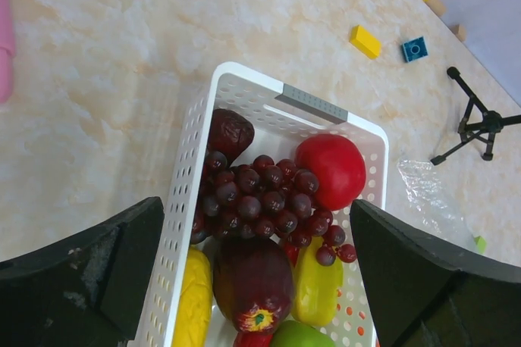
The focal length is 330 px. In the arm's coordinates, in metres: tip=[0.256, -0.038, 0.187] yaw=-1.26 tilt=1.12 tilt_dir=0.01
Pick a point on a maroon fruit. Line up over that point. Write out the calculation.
Maroon fruit: pixel (231, 131)
Spot straight below the gripper: (184, 210)
Offset right in the image ≈ 0.055 m
Offset up in the image ≈ 0.073 m
Image right, in the arm's axes = (cos(yaw), sin(yaw)) = (cos(-1.26), sin(-1.26)) = (0.306, -0.952)
Image up, in the arm's axes = (-sin(yaw), cos(yaw)) = (0.952, 0.306)
Move = offset right × image right + offset up × image up = 0.055 × (0.306, -0.952) + 0.073 × (0.952, 0.306) = (0.086, -0.030) m
New position = tip + move = (0.256, -0.038) + (0.086, -0.030) = (0.342, -0.068) m
Length of the move = √(0.086² + (-0.030)²) = 0.091 m
Already lined up (within 0.02 m)? 0.091 ≥ 0.02, so no
